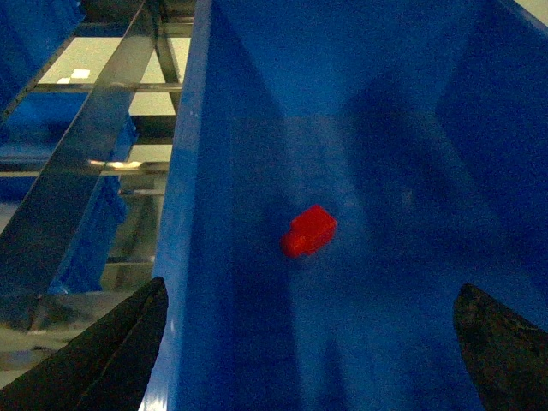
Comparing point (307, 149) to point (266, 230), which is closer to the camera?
point (266, 230)

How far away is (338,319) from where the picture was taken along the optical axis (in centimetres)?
32.6

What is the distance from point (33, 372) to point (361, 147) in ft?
1.507

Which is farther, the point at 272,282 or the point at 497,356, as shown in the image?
the point at 272,282

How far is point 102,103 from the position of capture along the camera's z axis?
1.676ft

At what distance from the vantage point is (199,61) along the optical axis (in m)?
0.291

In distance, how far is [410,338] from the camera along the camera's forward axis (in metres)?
0.316

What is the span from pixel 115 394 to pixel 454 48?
0.528m

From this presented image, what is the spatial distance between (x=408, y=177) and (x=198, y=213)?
325 millimetres

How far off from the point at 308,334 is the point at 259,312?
0.166ft

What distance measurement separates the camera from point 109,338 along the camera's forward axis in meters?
0.073

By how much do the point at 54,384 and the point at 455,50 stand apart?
1.764ft

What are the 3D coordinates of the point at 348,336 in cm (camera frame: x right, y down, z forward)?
(6.4, 11.5, 31.6)

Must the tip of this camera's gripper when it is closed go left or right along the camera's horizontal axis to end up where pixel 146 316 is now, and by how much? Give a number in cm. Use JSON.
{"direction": "left", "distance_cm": 4.1}

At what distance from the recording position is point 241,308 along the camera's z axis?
331mm

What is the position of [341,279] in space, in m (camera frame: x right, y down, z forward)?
(0.064, 0.068, 0.352)

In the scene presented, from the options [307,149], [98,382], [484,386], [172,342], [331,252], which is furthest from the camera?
[307,149]

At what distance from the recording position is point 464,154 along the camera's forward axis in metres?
0.458

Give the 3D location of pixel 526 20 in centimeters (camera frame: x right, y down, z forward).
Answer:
(25.8, -20.0, 35.5)

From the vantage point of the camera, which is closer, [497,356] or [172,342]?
[497,356]

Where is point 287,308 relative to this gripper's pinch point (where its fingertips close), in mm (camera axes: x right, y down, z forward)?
(-1, 70, 231)

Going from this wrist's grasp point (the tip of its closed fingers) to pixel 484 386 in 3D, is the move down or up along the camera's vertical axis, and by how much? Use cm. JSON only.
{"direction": "down", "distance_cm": 2.1}

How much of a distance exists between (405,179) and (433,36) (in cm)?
18.7

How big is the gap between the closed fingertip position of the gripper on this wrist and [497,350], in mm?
49

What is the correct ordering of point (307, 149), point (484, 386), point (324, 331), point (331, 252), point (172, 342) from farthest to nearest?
point (307, 149), point (331, 252), point (324, 331), point (172, 342), point (484, 386)

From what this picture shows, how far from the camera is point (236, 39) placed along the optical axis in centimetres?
42.3

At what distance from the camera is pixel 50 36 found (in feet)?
2.158
